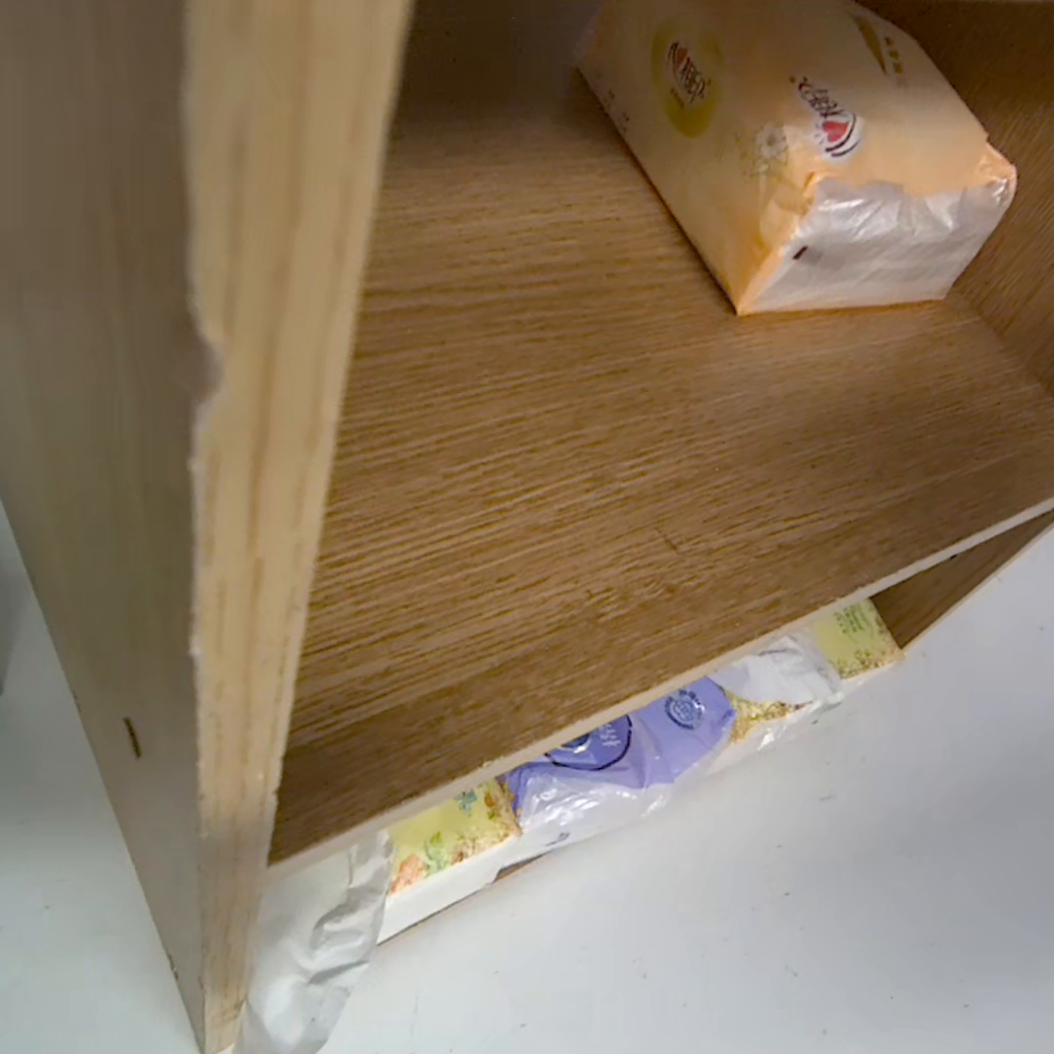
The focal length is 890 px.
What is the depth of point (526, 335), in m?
0.247
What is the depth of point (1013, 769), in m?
0.461
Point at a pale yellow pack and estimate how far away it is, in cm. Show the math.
Pixel: (829, 174)
Opposite edges: (672, 211), (920, 47)
Span in pixels = √((920 − 672)² + (211 − 47)²) = 297 px
Physical span ≈ 8.9 cm
Depth = focal length × physical span ÷ span in pixels = 890 × 8.9 ÷ 297 = 26.7 cm
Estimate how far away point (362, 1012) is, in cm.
31.2
